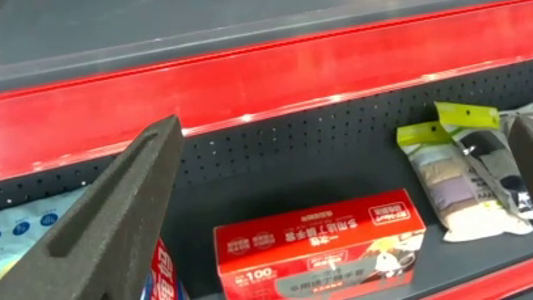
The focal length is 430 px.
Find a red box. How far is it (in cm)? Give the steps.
Position in the image: (317, 252)
Opposite edges: (218, 278), (425, 232)
Size in pixels = √((425 − 218)² + (278 − 232)²) = 212 px
Real size ≈ 23.9 cm
Depth = focal length × real size / size in pixels = 430 × 23.9 / 212 = 48.5 cm
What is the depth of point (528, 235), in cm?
63.0
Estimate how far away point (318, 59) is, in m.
0.236
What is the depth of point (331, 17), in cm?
23.3
